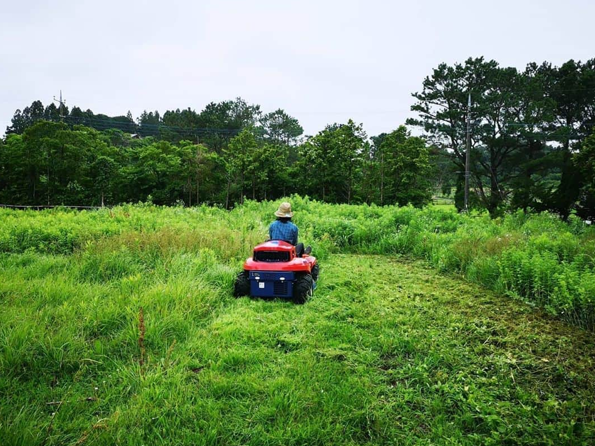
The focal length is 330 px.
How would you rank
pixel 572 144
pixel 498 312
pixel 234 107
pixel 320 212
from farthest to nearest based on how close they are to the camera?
pixel 234 107 > pixel 572 144 > pixel 320 212 > pixel 498 312

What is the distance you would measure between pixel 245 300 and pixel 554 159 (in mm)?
26187

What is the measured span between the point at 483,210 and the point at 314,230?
8.70 metres

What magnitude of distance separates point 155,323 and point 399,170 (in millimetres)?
27421

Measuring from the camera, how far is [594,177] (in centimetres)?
963

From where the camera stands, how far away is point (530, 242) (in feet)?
20.4

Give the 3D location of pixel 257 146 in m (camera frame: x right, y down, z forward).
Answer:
(-4.12, -7.86, 33.94)

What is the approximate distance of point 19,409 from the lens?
253 centimetres

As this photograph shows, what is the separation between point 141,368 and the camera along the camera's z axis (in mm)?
3033

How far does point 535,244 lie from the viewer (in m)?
6.11

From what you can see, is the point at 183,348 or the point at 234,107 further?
the point at 234,107

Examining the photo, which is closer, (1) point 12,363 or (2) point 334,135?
(1) point 12,363

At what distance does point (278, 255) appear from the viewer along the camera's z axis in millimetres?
5055

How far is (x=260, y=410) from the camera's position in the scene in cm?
255

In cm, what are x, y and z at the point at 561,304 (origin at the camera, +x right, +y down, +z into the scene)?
(363, 112, 452)

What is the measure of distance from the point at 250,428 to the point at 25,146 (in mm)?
35314

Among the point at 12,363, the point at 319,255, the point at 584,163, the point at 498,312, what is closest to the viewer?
the point at 12,363

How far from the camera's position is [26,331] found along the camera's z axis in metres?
3.34

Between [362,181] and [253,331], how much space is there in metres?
28.8

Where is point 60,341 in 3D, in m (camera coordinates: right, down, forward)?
(-2.36, 1.18, 3.28)

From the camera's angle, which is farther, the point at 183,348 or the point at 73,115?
the point at 73,115

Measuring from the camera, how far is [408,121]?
29.0 meters

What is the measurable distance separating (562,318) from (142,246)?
23.2ft
